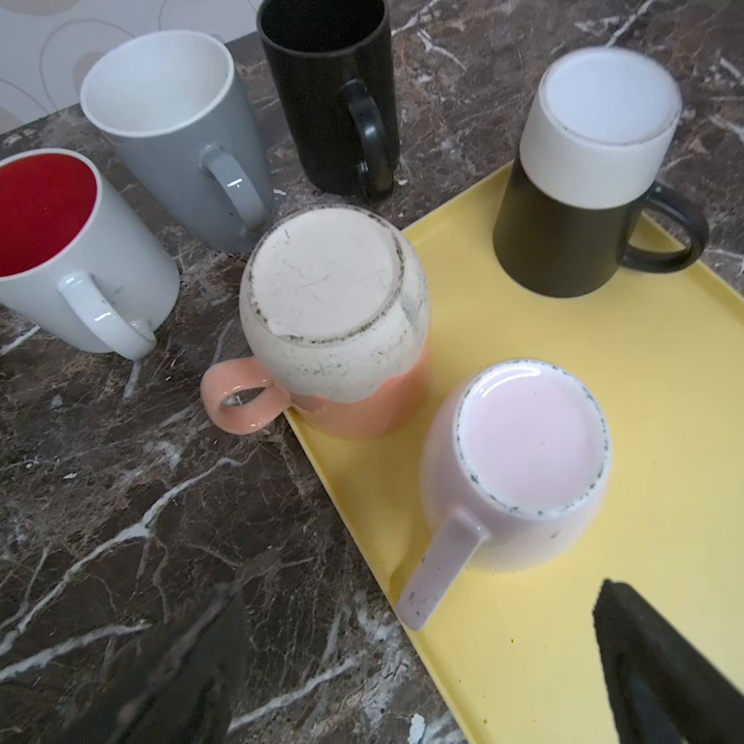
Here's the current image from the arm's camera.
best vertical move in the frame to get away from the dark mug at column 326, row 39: down
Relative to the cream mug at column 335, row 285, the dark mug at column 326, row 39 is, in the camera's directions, 2.9 cm left, 18.1 cm up and 11.0 cm forward.
